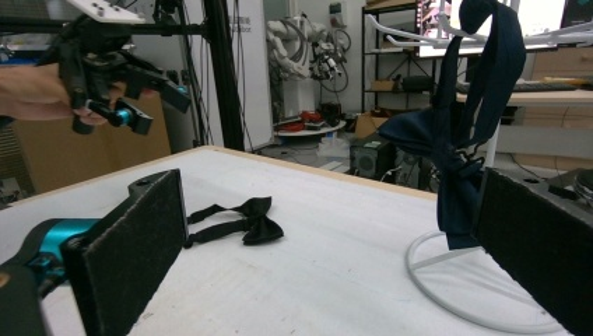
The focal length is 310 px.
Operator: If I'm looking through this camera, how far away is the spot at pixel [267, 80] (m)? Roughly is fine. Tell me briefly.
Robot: Close to 2.6 m.
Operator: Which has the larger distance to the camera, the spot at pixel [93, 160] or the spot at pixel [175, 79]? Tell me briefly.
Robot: The spot at pixel [175, 79].
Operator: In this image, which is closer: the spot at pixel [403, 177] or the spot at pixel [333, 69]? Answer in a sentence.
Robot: Pretty sure it's the spot at pixel [403, 177].
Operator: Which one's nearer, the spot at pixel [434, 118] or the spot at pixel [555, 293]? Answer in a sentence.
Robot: The spot at pixel [555, 293] is in front.
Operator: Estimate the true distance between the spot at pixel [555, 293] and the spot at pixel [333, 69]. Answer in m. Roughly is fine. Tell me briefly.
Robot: Around 3.2 m, point to point.
